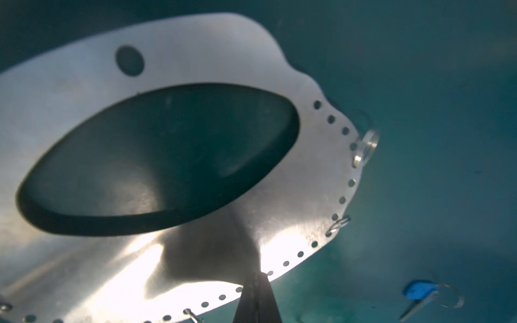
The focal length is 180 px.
to line up with the gripper, the blue tag at <419, 288> should go in the frame to the left.
From the jaws, the silver key at <419, 304> is off to the right as seen in the photo.
Gripper direction (vertical, image) to get away from the silver key at <419, 304>: up.
The vertical direction in the image that takes the gripper away from the blue tag at <419, 288> is up.
